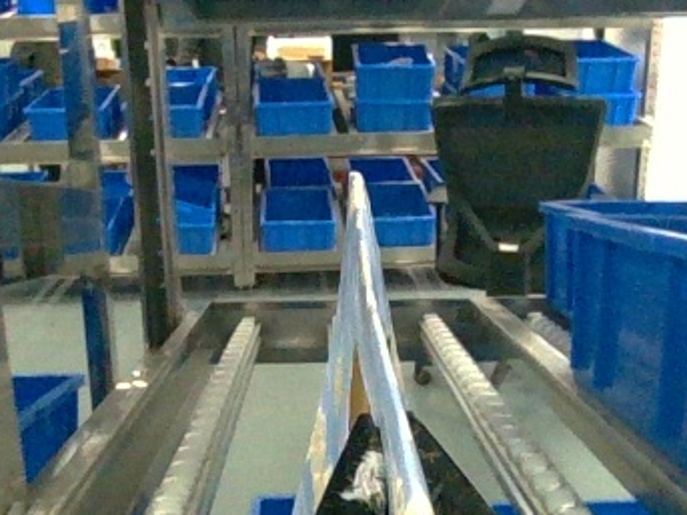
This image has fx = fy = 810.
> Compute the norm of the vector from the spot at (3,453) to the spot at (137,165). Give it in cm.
59.1 centimeters.
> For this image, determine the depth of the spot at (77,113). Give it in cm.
105.4 centimeters.
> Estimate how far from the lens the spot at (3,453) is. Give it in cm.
51.1 centimeters.
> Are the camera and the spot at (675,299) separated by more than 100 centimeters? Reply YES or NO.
NO.
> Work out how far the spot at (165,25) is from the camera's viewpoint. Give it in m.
1.090 meters.
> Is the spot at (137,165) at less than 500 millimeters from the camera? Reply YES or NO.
NO.
